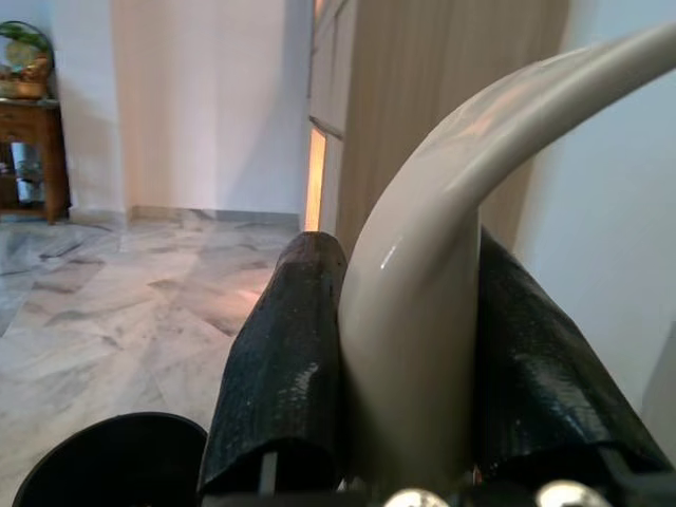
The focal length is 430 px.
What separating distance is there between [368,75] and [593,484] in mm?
911

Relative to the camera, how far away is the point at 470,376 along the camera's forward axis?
0.201ft

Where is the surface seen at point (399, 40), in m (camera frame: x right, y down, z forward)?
(0.127, -0.421, 0.870)

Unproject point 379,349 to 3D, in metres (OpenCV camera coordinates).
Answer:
(0.006, 0.014, 0.060)

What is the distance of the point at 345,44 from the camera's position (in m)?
0.98

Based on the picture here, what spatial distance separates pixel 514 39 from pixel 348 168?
43.6 cm

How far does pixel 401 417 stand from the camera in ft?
0.20

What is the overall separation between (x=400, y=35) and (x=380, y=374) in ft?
3.05

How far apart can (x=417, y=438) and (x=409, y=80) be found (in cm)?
92.5

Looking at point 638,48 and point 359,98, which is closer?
point 638,48

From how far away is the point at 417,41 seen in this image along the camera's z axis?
87.2 centimetres

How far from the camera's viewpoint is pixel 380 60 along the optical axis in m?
0.88

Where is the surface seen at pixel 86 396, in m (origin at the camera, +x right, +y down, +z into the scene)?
(-0.715, 0.426, 1.211)

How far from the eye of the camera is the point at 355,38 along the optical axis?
869mm

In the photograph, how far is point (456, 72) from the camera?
2.940ft

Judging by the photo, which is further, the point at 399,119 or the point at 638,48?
the point at 399,119

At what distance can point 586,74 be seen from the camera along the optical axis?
0.08 m

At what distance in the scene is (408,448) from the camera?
62 millimetres

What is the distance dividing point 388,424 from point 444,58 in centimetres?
94.7
